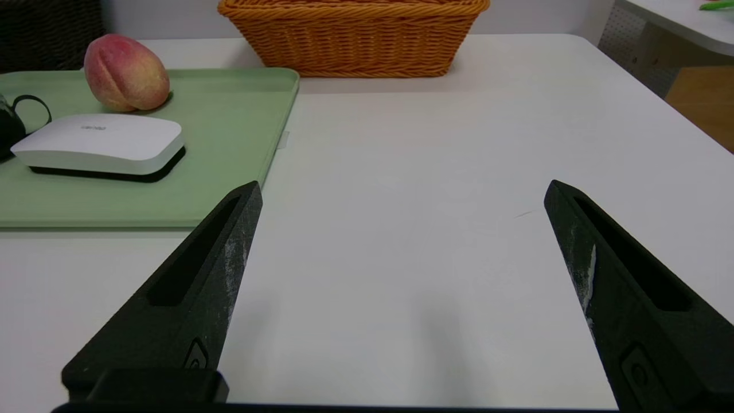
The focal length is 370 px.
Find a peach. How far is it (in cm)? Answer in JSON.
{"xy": [126, 73], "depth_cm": 35.8}
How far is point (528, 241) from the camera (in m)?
0.252
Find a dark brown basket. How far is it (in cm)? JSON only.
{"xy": [49, 27], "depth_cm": 43.9}
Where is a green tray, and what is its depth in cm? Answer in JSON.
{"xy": [227, 106], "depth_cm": 40.1}
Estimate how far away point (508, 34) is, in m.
0.573
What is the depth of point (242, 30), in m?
0.403
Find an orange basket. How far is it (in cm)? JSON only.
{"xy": [324, 38], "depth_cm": 40.9}
